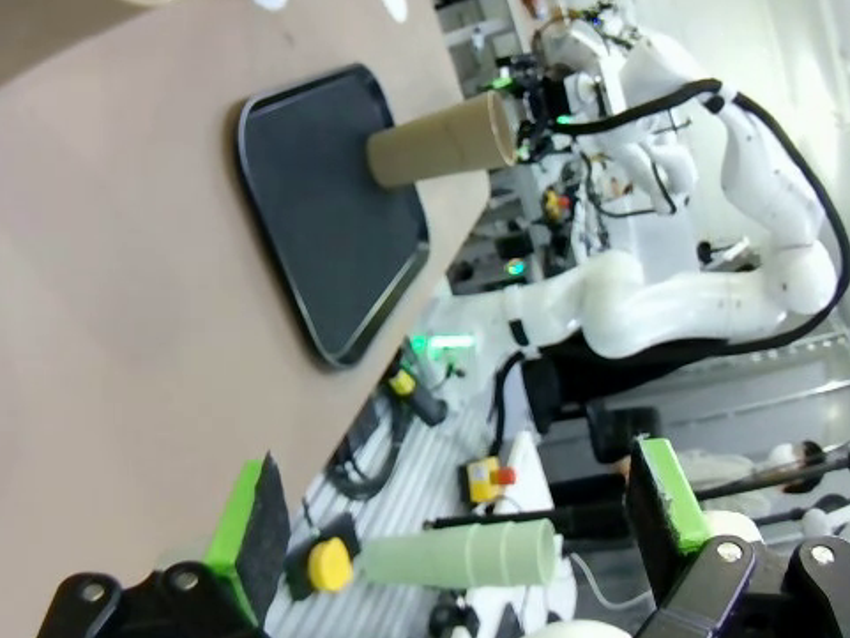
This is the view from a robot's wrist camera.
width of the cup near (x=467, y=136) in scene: 3 in
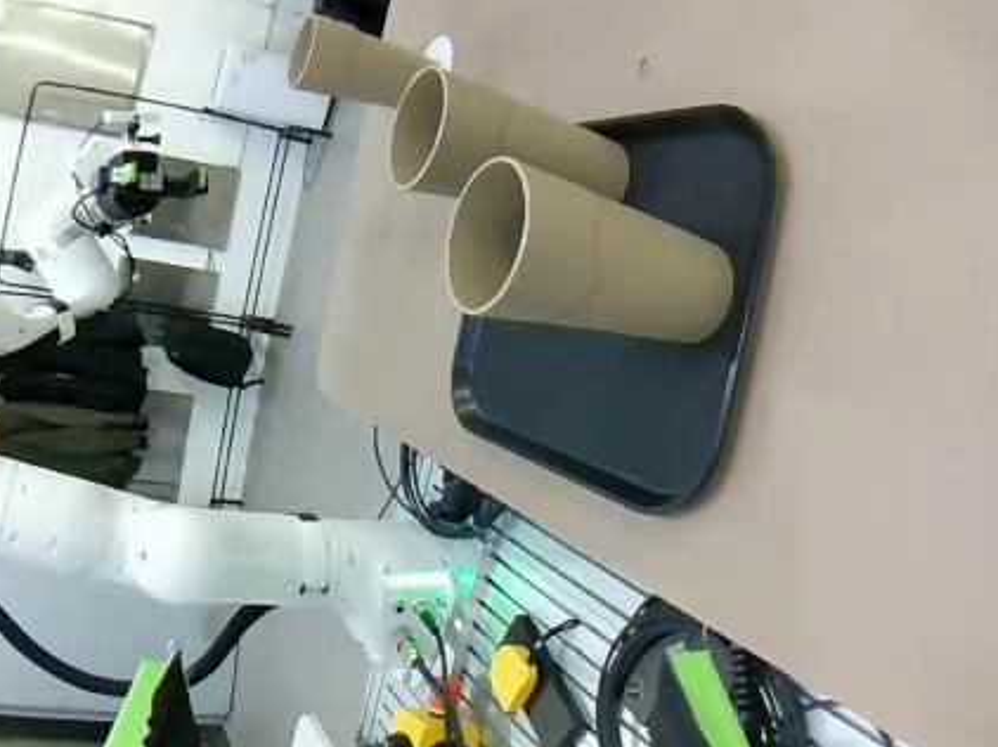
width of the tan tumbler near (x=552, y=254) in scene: 3 in
